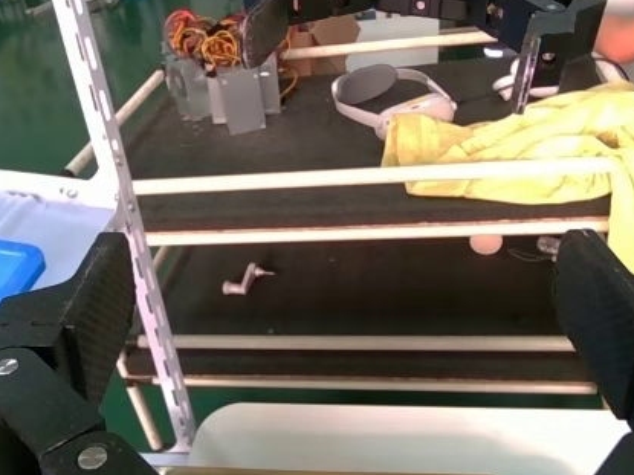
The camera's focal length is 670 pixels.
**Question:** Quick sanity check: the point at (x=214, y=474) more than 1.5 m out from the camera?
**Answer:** No

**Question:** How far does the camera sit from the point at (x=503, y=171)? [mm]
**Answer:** 1087 mm

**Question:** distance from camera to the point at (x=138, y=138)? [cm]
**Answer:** 144.7 cm

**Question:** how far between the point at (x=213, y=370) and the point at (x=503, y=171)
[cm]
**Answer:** 69.8 cm

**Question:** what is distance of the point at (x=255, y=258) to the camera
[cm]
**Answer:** 164.7 cm

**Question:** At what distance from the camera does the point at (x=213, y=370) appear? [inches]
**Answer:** 53.7 in

